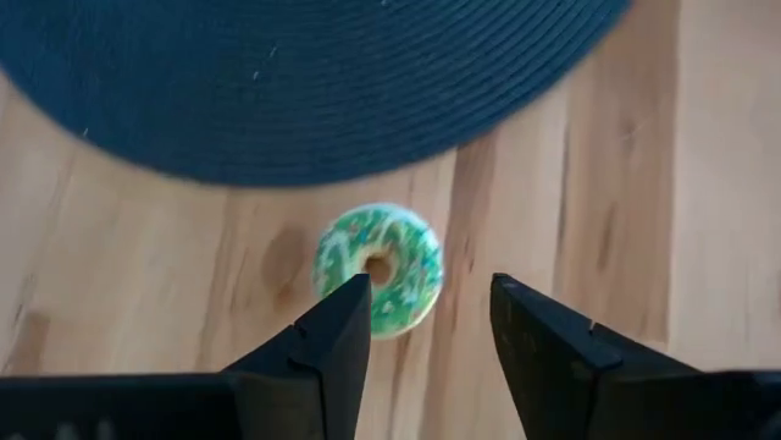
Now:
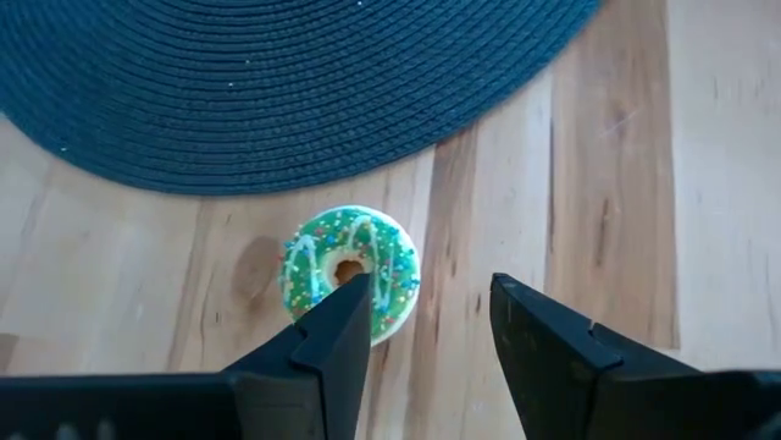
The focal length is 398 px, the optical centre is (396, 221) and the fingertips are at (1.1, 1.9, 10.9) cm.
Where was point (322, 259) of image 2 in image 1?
[355, 255]
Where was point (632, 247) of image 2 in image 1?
[633, 251]
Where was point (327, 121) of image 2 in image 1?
[353, 117]
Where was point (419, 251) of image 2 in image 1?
[441, 248]
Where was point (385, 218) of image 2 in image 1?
[413, 218]
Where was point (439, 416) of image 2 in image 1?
[454, 401]
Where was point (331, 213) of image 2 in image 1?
[363, 211]
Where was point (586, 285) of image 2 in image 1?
[590, 285]
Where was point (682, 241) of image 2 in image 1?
[677, 247]
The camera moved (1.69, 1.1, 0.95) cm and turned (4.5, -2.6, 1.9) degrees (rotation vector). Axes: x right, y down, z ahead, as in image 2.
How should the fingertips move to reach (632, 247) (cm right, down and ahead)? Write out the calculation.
Match in image 1: (633, 251)
Lens distortion: small
Corrected for the turn = (633, 251) rotated by (-4.5, 2.6, -1.9) degrees = (662, 276)
Disparity in x = 662 − 632 = 30 px
Pixels from centre = 662 − 396 = 266 px
Depth = (focal length × move right − pixels from centre × move ahead) ÷ disparity = (398 × 1.69 − 266 × 0.95) ÷ 30 = (672.62 − 252.7) ÷ 30 = 419.92 ÷ 30 = 14.0 cm
Right of the camera = (x − centre x) × depth ÷ focal length = (632 − 396) × 14.0 ÷ 398 = 8.3 cm
Down from the camera = (y − centre y) × depth ÷ focal length = (247 − 221) × 14.0 ÷ 398 = 0.9 cm
From the fingertips = (right, down, depth) − fingertips = (8.3, 0.9, 14.0) − (1.1, 1.9, 10.9) = (7.2, -1.0, 3.1) cm
Between the fingers? no
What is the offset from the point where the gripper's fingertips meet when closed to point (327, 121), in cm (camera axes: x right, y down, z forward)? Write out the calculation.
Match in image 1: (353, 117)
Lens distortion: small
Corrected for the turn = (353, 117) rotated by (-4.5, 2.6, -1.9) degrees = (369, 151)
Disparity in x = 369 − 327 = 42 px
Pixels from centre = 369 − 396 = -27 px
Depth = (focal length × move right − pixels from centre × move ahead) ÷ disparity = (398 × 1.69 − (-27) × 0.95) ÷ 42 = (672.62 − (-25.65)) ÷ 42 = 698.27 ÷ 42 = 16.6 cm
Right of the camera = (x − centre x) × depth ÷ focal length = (327 − 396) × 16.6 ÷ 398 = -2.9 cm
Down from the camera = (y − centre y) × depth ÷ focal length = (121 − 221) × 16.6 ÷ 398 = -4.2 cm
From the fingertips = (right, down, depth) − fingertips = (-2.9, -4.2, 16.6) − (1.1, 1.9, 10.9) = (-4.0, -6.1, 5.7) cm
Between the fingers? no
